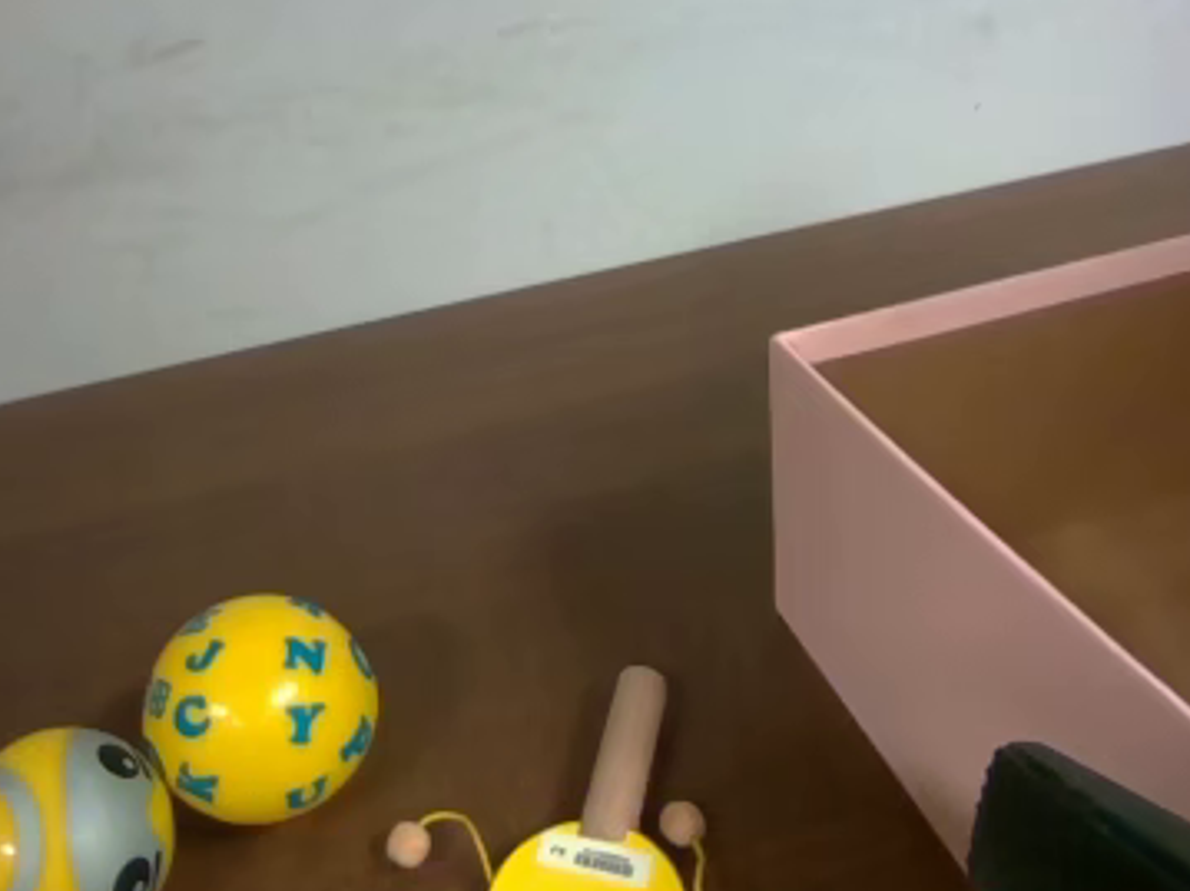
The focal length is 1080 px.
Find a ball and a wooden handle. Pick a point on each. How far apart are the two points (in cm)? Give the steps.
Ball: at (260, 690), depth ≈ 28.1 cm
Wooden handle: at (638, 703), depth ≈ 31.3 cm
Gap in the image plane ≈ 10.4 cm
Depth gap = 31.3 - 28.1 = 3.2 cm
Straight-line distance = sqrt(gap in the image plane^2 + depth gap^2) = sqrt(10.4^2 + 3.2^2) = 10.9 cm
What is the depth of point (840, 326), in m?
0.32
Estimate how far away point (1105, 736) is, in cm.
19.9
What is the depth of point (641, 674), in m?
0.32
